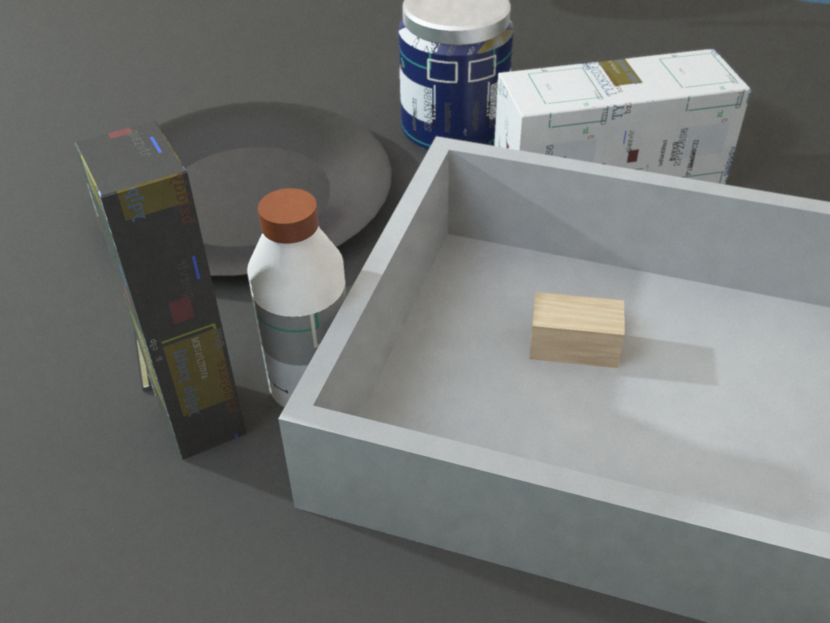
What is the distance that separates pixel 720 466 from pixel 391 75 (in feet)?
1.584

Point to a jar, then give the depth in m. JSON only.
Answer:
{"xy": [452, 68], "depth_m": 0.673}

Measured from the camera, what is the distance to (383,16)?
2.999 feet

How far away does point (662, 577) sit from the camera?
42.6 centimetres

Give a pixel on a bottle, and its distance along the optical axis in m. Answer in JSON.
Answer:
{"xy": [293, 286], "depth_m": 0.473}

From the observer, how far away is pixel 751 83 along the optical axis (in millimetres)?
808

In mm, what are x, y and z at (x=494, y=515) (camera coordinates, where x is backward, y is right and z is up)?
(-436, 38, -98)

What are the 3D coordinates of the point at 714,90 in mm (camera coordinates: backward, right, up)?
(-623, 206, 152)

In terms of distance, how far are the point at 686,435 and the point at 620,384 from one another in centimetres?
5.0

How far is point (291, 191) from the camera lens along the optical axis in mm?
474

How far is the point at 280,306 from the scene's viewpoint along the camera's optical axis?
48.0cm

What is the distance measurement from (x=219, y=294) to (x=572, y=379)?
0.800 feet

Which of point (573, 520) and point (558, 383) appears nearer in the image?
point (573, 520)

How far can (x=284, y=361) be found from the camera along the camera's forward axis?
510mm

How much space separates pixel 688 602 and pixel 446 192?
1.022 feet

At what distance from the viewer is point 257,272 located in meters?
0.479

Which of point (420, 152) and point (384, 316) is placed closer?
point (384, 316)

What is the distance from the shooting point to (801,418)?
527 mm

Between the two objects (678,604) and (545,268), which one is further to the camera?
(545,268)
